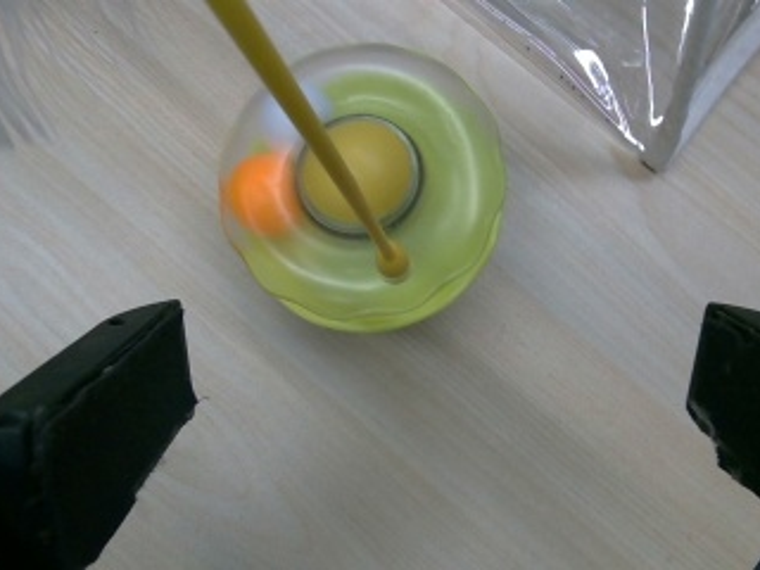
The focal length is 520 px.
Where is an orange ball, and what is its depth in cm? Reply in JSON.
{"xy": [260, 188], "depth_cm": 14.9}
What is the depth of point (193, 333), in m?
0.20
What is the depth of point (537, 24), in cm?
21.6
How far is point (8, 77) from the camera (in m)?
0.20
